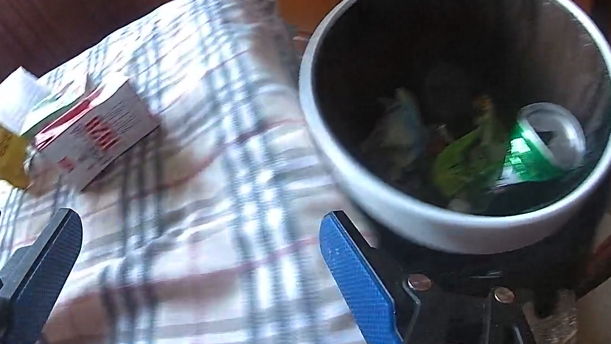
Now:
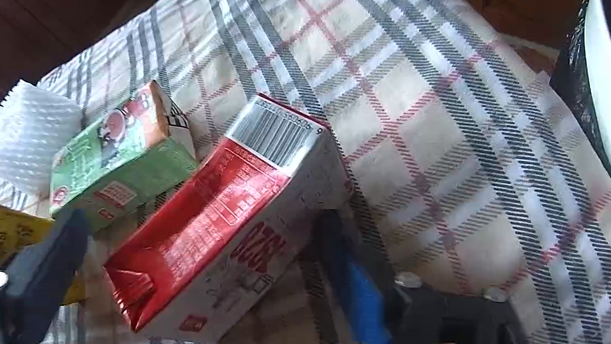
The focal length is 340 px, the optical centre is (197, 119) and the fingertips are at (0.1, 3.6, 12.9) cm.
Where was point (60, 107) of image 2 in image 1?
[39, 90]
